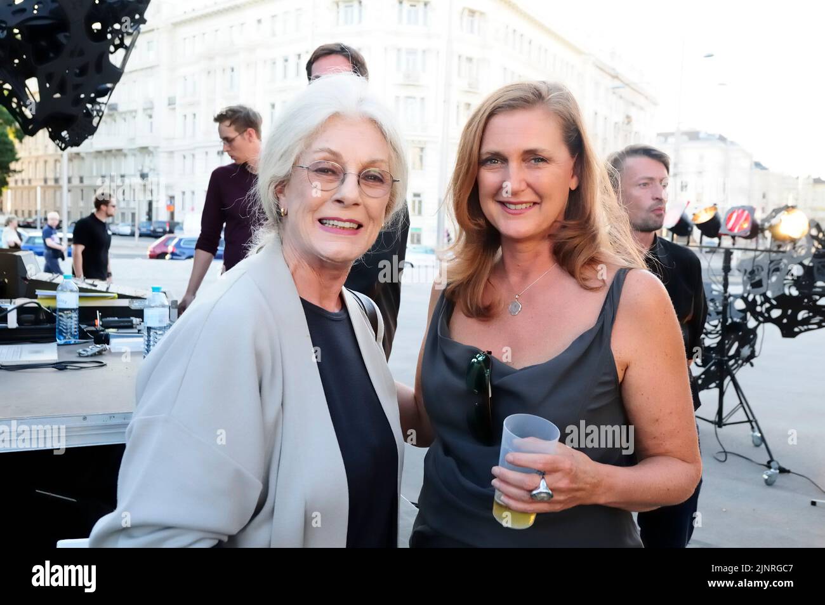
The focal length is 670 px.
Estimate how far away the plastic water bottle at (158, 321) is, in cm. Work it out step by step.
Edges: (151, 287), (151, 351)
Real span ≈ 25.7 cm
Span in the image = 351 - 287 = 64 px
Distance = focal length × real span / span in the image = 670 × 25.7 / 64 = 269.0 cm
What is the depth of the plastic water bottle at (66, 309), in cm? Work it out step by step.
Edges: (67, 274), (67, 344)
Real span ≈ 32.5 cm
Span in the image = 344 - 274 = 70 px
Distance = focal length × real span / span in the image = 670 × 32.5 / 70 = 311.1 cm
